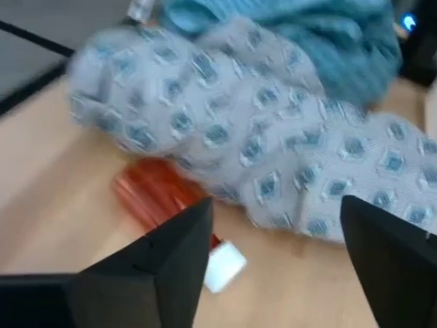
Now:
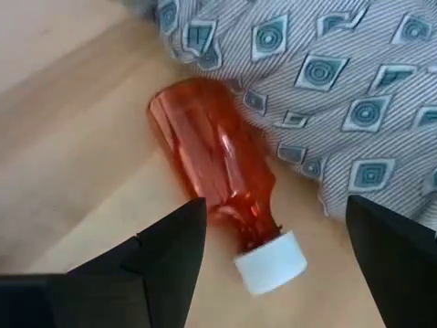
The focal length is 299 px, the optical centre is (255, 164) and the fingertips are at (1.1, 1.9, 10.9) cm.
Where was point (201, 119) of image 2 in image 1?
[152, 186]
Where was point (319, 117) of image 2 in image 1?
[225, 160]
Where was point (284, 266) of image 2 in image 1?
[229, 264]
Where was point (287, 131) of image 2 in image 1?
[210, 175]
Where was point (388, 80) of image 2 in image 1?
[257, 127]
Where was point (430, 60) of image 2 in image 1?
[279, 109]
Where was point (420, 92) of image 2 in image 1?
[278, 129]
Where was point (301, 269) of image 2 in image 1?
[241, 262]
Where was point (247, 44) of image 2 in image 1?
[169, 129]
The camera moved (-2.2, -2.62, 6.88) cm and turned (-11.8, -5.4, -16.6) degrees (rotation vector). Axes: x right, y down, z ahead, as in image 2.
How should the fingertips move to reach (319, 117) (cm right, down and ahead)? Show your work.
In image 1: (225, 160)
Lens distortion: small
Corrected for the turn = (225, 160) rotated by (11.8, 5.4, 16.6) degrees = (264, 94)
Shift in x = 264 - 319 = -55 px
Pixels from centre = 264 - 255 = 9 px
Depth = (focal length × move right - pixels from centre × move ahead) / shift = (299 × (-2.2) - 9 × 6.88) / (-55) = (-657.8 - 61.92) / (-55) = -719.72 / (-55) = 13.1 cm
Right of the camera = (x - centre x) × depth / focal length = (319 - 255) × 13.1 / 299 = 2.8 cm
Down from the camera = (y - centre y) × depth / focal length = (117 - 164) × 13.1 / 299 = -2.1 cm
Offset = (right, down, depth) - fingertips = (2.8, -2.1, 13.1) - (1.1, 1.9, 10.9) = (1.7, -4.0, 2.2) cm
Would the fingertips close on that exact spot? no
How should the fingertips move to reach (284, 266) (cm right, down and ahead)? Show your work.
In image 1: (229, 264)
Lens distortion: small
Corrected for the turn = (229, 264) rotated by (11.8, 5.4, 16.6) degrees = (240, 192)
Shift in y = 192 - 266 = -74 px
Pixels from centre = 192 - 164 = 28 px
Depth = (focal length × move down - pixels from centre × move ahead) / shift = (299 × (-2.62) - 28 × 6.88) / (-74) = (-783.38 - 192.64) / (-74) = -976.02 / (-74) = 13.2 cm
Right of the camera = (x - centre x) × depth / focal length = (284 - 255) × 13.2 / 299 = 1.3 cm
Down from the camera = (y - centre y) × depth / focal length = (266 - 164) × 13.2 / 299 = 4.5 cm
Offset = (right, down, depth) - fingertips = (1.3, 4.5, 13.2) - (1.1, 1.9, 10.9) = (0.2, 2.6, 2.3) cm
Would the fingertips close on that exact spot? no
